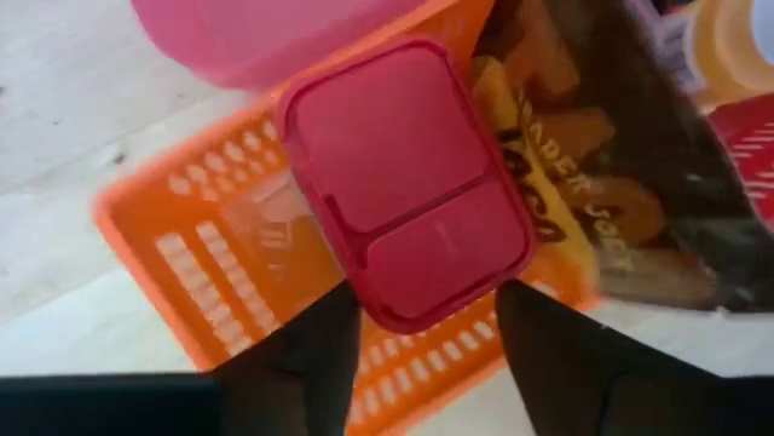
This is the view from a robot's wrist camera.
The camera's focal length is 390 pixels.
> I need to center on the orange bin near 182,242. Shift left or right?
left
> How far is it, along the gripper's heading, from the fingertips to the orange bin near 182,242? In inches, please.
~1.2 inches
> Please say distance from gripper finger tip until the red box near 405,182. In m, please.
~0.033 meters
